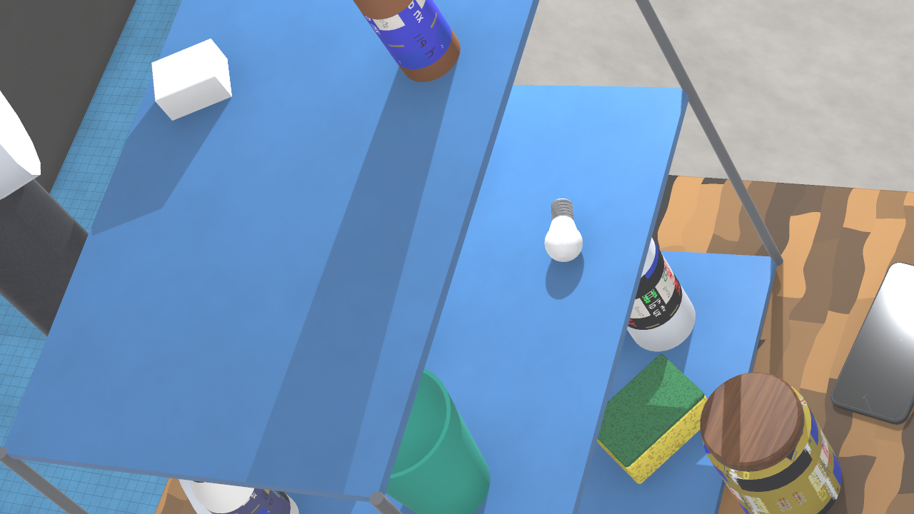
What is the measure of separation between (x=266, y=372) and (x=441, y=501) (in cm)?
22.2

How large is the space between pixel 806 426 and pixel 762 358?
0.584 feet

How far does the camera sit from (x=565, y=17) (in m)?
2.25

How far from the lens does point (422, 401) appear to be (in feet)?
4.93

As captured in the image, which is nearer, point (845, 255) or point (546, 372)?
point (546, 372)

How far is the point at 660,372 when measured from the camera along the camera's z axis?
1.78 metres

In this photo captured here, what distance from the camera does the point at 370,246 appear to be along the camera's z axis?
1335 mm

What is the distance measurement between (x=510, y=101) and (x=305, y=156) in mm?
343

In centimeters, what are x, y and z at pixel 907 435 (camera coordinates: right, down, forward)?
(36.6, 14.6, 171.9)

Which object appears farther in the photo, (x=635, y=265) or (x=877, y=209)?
(x=877, y=209)

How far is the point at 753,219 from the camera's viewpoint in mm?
1787

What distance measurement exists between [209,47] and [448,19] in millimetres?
168

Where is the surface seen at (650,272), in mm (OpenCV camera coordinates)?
(160, 13, 1751)

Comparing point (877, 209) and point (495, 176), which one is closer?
point (495, 176)

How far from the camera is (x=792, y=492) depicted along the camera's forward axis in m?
1.66

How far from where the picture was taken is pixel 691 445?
1.78 metres

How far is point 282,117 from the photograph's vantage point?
142.1cm

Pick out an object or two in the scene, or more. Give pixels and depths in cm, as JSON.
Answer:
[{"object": "bulb", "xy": [563, 233], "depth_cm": 157.9}, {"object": "sponge", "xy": [651, 418], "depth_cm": 176.2}]
